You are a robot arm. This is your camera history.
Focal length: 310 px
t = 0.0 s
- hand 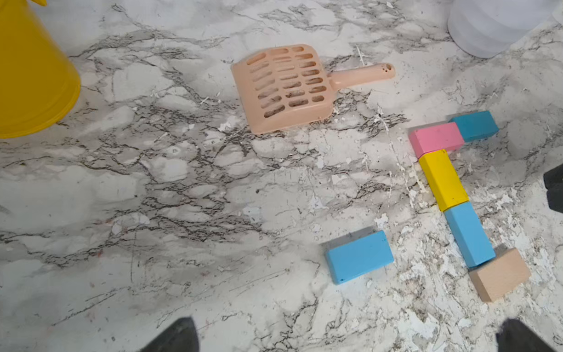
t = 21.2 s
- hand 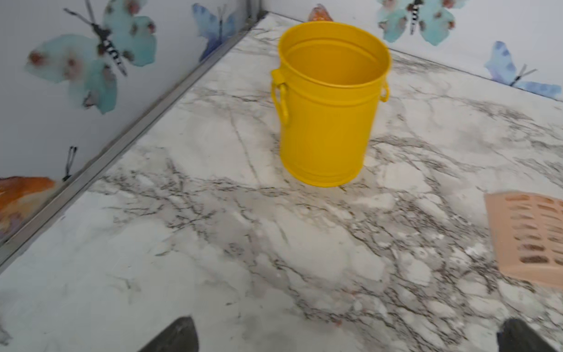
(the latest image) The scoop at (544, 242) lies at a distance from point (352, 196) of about 18 centimeters.
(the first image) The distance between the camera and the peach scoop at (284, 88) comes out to 32 centimeters.
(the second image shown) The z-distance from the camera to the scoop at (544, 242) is 24 centimeters.
